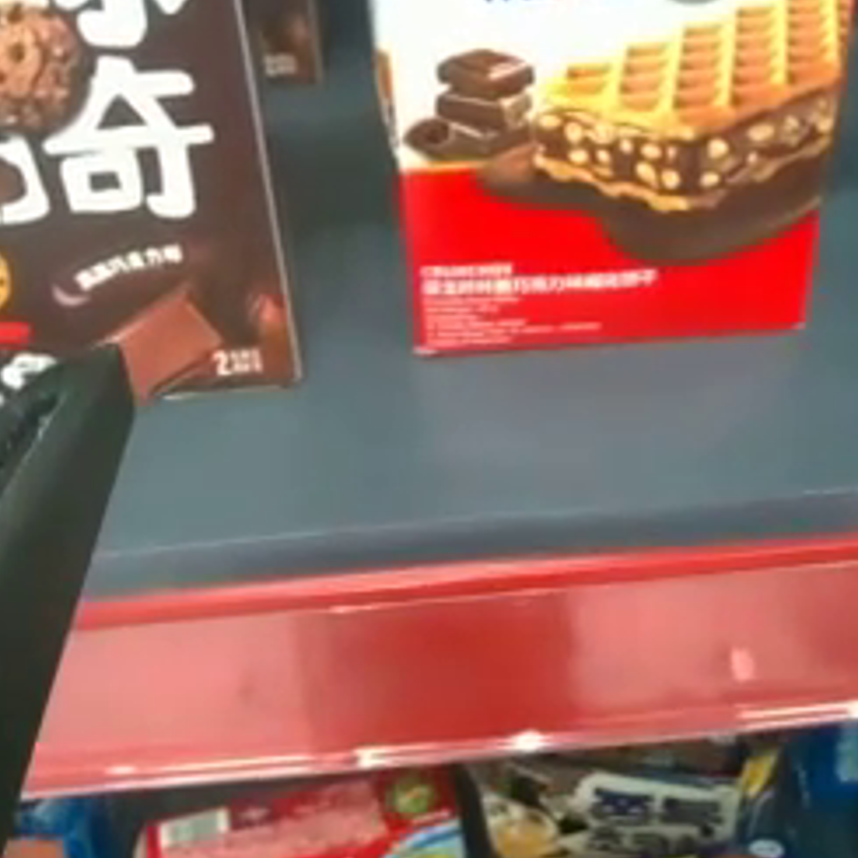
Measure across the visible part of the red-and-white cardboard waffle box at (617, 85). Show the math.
Physical size ~ 10.1 cm
Edge pixels: (379, 85), (845, 85)
Apparent size = 845 - 379 = 466 px
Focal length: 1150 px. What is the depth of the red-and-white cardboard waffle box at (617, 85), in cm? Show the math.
Depth = focal length * physical size / apparent size = 1150 * 10.1 / 466 = 24.9 cm
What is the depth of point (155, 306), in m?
0.26
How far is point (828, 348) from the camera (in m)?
0.28
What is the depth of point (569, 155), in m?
0.25
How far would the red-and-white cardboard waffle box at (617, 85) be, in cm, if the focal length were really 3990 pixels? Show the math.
Depth = focal length * physical size / apparent size = 3990 * 10.1 / 466 = 86.5 cm
